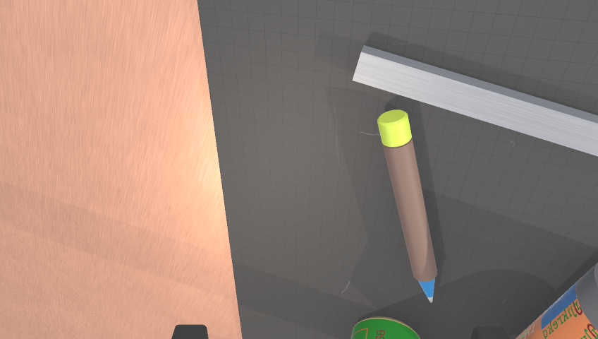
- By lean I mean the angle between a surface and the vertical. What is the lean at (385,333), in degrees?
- 0 deg
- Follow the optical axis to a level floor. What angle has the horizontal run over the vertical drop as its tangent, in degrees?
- 39 deg
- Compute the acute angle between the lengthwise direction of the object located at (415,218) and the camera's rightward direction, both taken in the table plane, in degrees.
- 72 deg
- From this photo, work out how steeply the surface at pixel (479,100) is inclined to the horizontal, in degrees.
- 0 deg
